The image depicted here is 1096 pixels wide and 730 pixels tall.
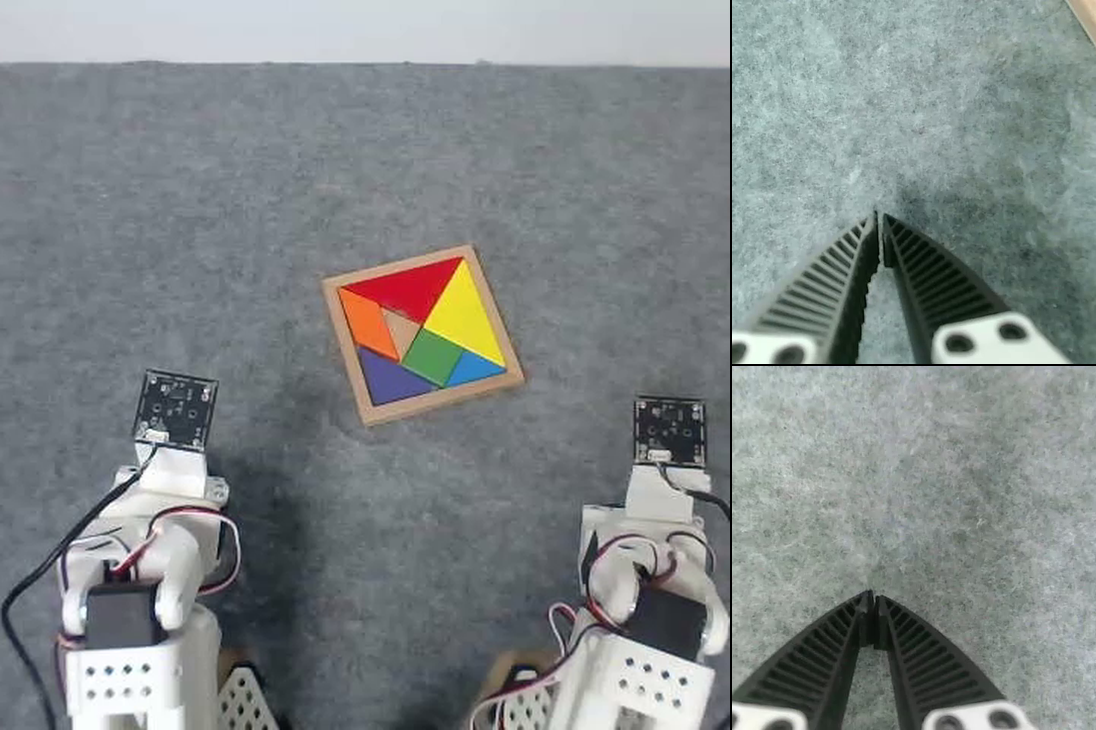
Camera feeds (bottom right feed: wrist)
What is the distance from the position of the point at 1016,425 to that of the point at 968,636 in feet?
0.289

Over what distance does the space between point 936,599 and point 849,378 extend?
0.316 ft

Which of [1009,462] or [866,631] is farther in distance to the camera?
[1009,462]

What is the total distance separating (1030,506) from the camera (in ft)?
0.471

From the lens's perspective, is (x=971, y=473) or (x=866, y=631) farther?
(x=971, y=473)

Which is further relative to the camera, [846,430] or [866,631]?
[846,430]

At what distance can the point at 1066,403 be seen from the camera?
0.150m

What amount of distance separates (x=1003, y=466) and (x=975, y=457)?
0.040 feet

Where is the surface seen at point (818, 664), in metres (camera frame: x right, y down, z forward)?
(-0.026, 0.032, 0.093)

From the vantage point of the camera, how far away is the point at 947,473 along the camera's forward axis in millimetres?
141

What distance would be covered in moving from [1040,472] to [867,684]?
4.25 inches

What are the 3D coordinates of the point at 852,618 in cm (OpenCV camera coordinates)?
(-2.1, 2.4, 11.5)

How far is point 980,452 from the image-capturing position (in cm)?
14.3

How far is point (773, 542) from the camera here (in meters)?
0.129

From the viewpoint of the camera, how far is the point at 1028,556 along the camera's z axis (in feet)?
0.464

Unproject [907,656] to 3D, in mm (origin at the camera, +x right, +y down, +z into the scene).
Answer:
(-2, 29, 94)

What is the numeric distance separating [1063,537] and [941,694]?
9.0 cm

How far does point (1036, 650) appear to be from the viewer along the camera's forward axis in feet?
0.452

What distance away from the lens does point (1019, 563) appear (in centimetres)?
14.1

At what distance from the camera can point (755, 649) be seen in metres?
0.124
